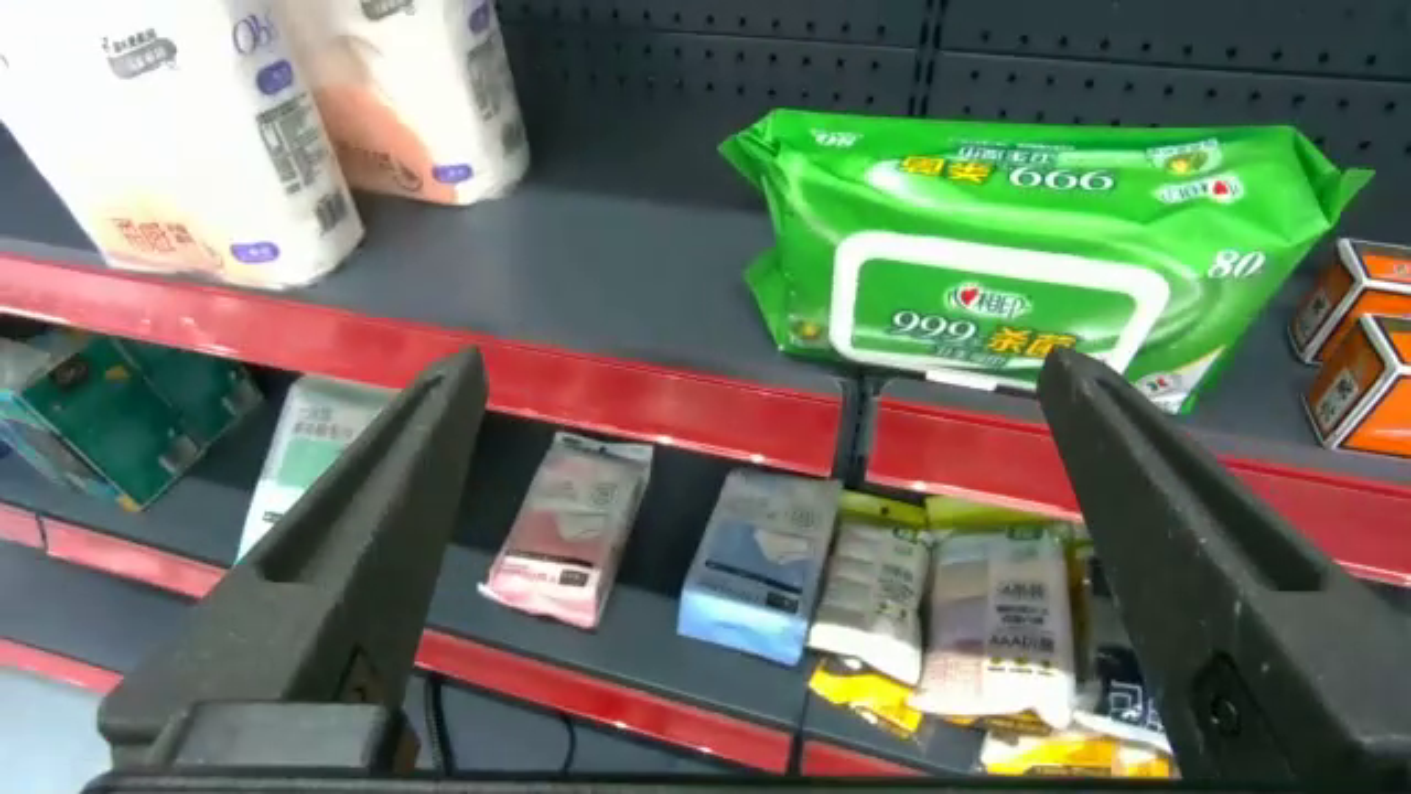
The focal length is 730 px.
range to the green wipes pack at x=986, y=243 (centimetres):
25.9
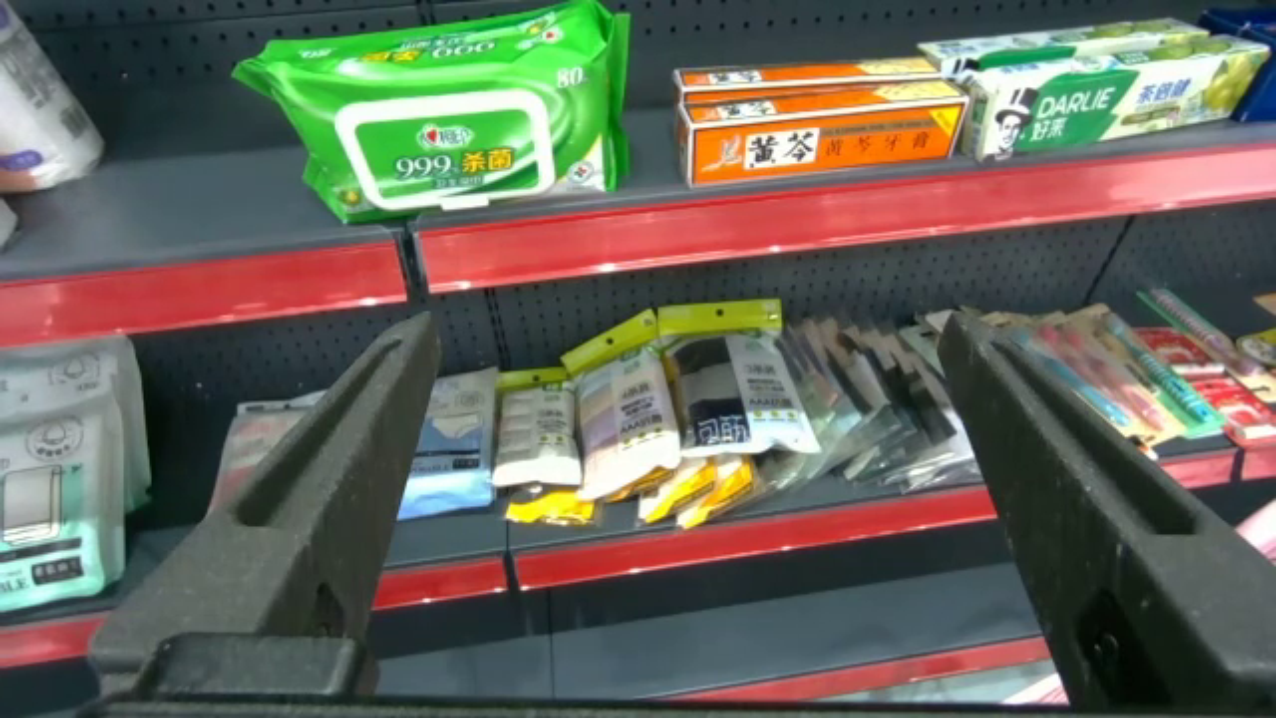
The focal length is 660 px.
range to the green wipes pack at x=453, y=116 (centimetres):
36.4
